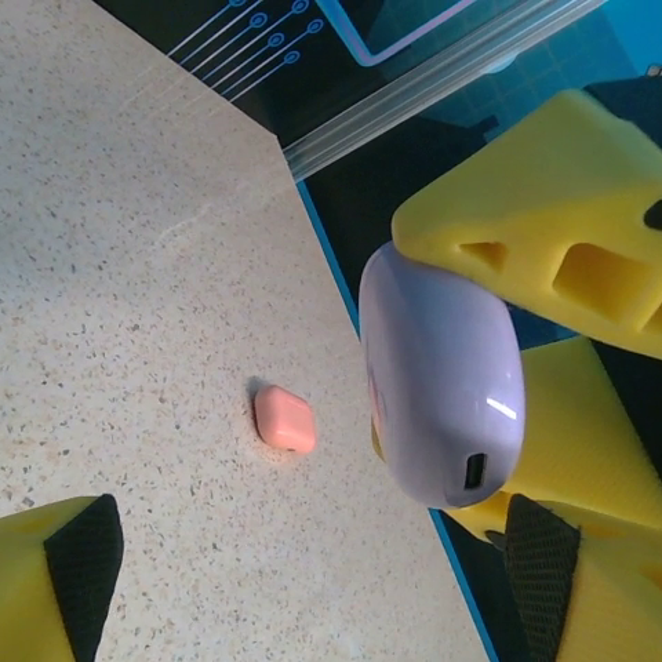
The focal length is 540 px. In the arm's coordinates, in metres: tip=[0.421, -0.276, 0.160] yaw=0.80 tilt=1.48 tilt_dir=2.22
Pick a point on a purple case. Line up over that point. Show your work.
Purple case: at (443, 379)
Where the gripper would land: (313, 527)
Error right in the picture ≈ -0.016 m (measured parallel to the ground, though from here the point appears right of the landing spot)
Error up in the picture ≈ 0.005 m
Picture right, in the arm's axes = (cos(yaw), sin(yaw)) = (cos(0.80), sin(0.80)) = (0.697, 0.717)
Picture up, in the arm's axes = (-sin(yaw), cos(yaw)) = (-0.717, 0.697)
Move = error right × picture right + error up × picture up = -0.016 × (0.697, 0.717) + 0.005 × (-0.717, 0.697) = (-0.015, -0.008) m
New position = tip + move = (0.421, -0.276) + (-0.015, -0.008) = (0.406, -0.284) m
Length of the move = √((-0.015)² + (-0.008)²) = 0.017 m
Lined up before moving (within 0.02 m)? 0.017 < 0.02, so yes
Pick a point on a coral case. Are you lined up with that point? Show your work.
Coral case: at (286, 417)
Where the gripper would land: (313, 527)
Error right in the picture ≈ 0.150 m (measured parallel to the ground, though from here the point appears left of the landing spot)
Error up in the picture ≈ 0.209 m
Picture right, in the arm's axes = (cos(yaw), sin(yaw)) = (cos(0.80), sin(0.80)) = (0.697, 0.717)
Picture up, in the arm's axes = (-sin(yaw), cos(yaw)) = (-0.717, 0.697)
Move = error right × picture right + error up × picture up = 0.150 × (0.697, 0.717) + 0.209 × (-0.717, 0.697) = (-0.045, 0.253) m
New position = tip + move = (0.421, -0.276) + (-0.045, 0.253) = (0.376, -0.023) m
Length of the move = √((-0.045)² + 0.253²) = 0.257 m
Lined up (within 0.02 m)? 0.257 ≥ 0.02, so no
